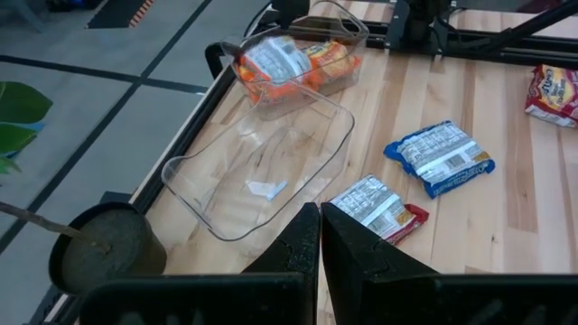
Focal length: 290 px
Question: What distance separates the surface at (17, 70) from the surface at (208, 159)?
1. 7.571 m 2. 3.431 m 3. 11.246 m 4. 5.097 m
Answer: 2.

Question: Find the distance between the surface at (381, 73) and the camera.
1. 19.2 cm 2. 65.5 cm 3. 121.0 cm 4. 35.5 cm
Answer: 2.

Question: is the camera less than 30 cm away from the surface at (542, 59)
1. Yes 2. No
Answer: 2.

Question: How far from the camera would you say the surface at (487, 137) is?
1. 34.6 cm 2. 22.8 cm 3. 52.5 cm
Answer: 3.

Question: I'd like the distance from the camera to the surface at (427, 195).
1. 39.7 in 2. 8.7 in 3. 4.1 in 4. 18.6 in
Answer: 4.

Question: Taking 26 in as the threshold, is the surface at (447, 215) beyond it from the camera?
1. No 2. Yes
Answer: 1.

